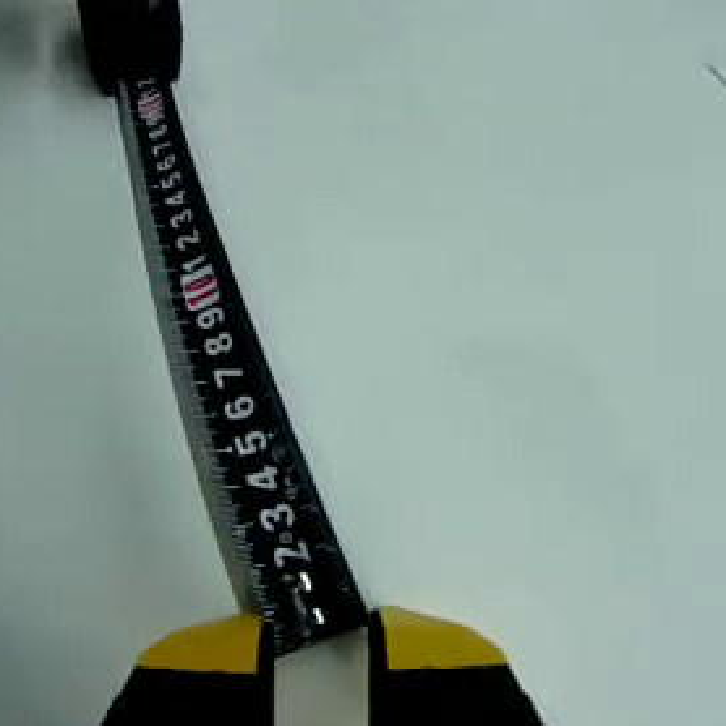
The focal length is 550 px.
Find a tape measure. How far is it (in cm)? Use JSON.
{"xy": [283, 557], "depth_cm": 13.1}
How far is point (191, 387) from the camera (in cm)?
15.3
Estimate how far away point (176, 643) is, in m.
0.091
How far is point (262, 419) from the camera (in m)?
0.147
